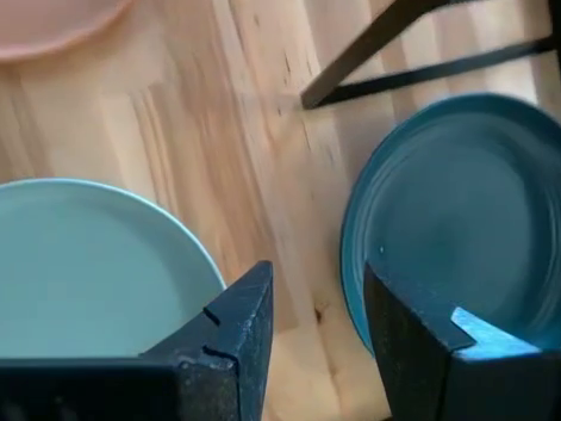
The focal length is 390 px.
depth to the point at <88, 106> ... 0.220 meters.
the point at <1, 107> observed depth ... 0.210 meters.
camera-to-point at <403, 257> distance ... 0.262 meters.
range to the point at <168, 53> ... 0.228 meters.
